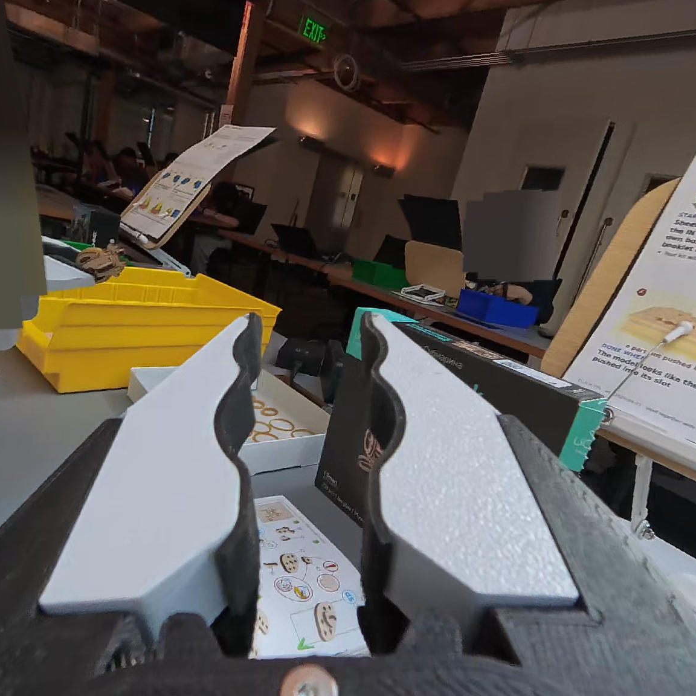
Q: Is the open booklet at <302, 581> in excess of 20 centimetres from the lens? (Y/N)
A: Y
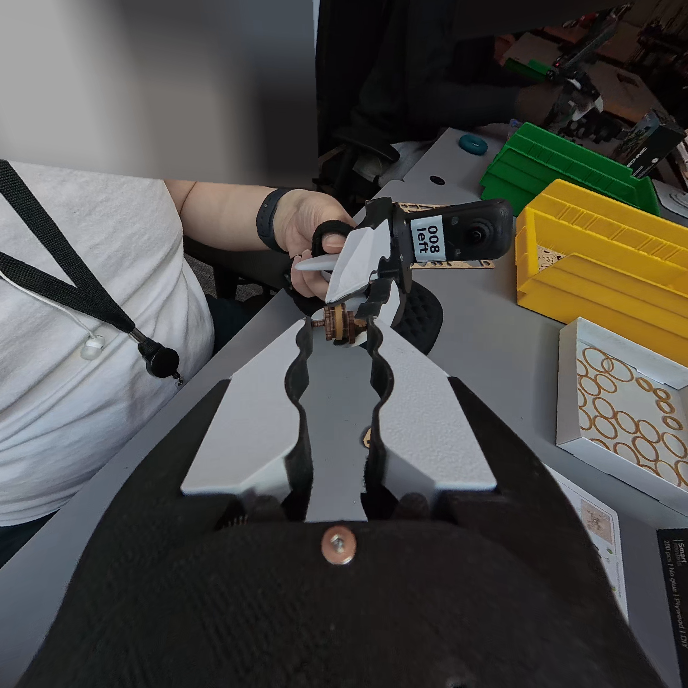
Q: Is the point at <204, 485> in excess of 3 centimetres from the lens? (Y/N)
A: Y
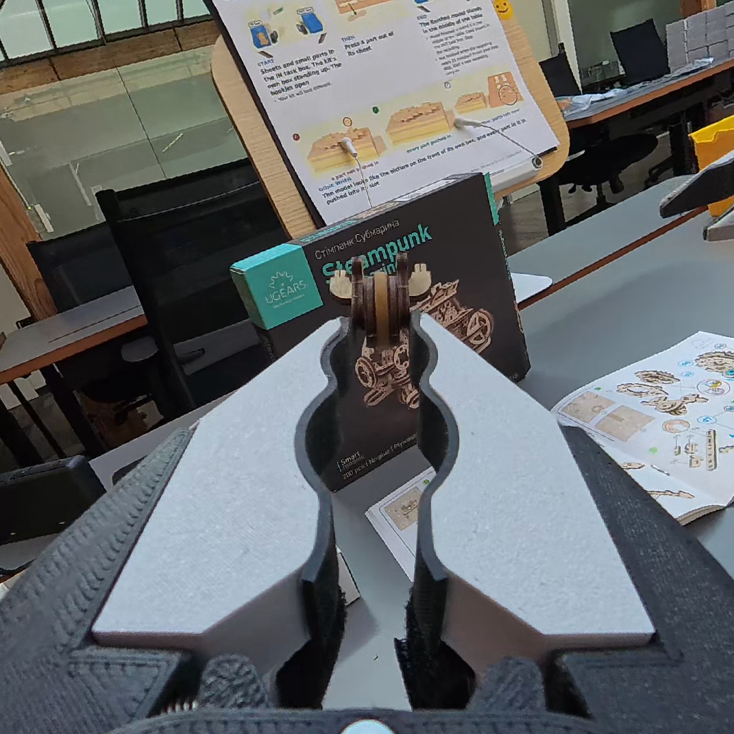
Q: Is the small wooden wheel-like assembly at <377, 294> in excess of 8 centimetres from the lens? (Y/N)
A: Y
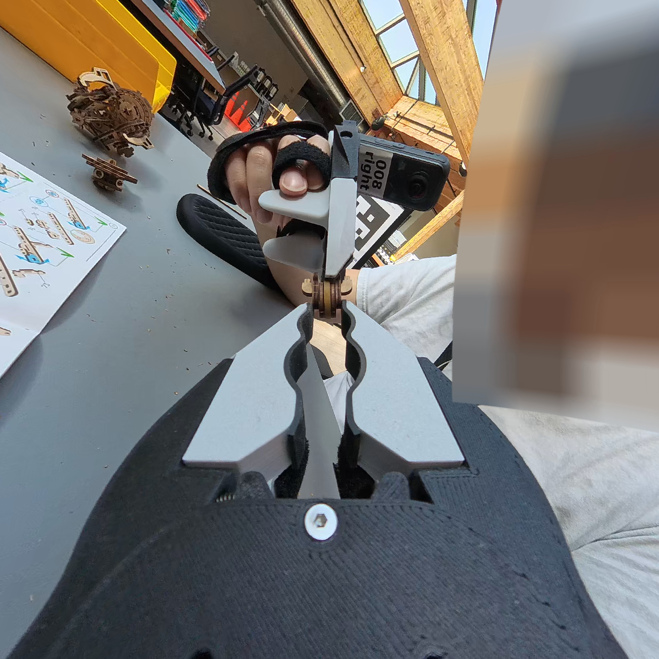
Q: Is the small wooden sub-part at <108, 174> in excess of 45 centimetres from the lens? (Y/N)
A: N
